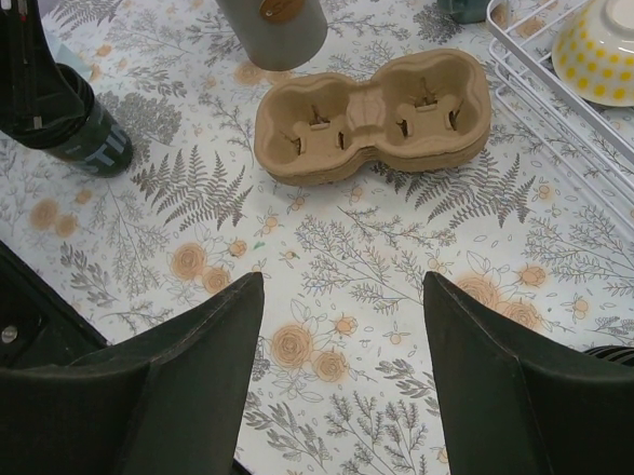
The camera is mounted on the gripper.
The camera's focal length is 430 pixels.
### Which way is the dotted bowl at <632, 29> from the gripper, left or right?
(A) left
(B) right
(B)

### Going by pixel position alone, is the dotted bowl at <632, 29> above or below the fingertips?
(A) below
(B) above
(B)

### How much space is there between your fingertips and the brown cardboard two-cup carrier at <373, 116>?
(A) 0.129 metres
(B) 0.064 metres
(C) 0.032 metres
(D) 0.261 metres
(D)

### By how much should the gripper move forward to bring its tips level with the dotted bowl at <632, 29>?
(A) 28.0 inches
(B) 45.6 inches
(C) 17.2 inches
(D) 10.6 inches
(D)

